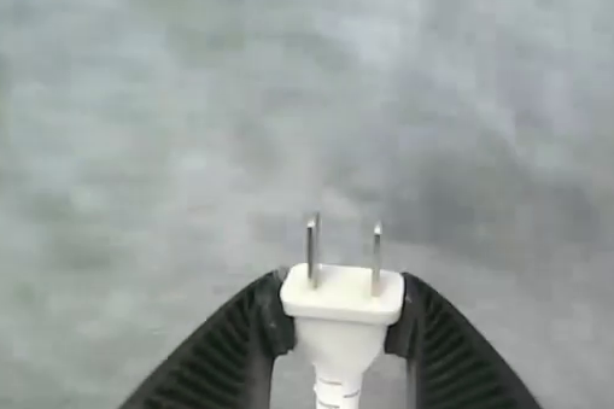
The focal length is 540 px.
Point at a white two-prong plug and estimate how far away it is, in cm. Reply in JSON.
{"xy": [343, 307], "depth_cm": 11.6}
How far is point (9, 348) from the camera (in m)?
0.17
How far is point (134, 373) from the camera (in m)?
0.18
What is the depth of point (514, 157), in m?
0.15
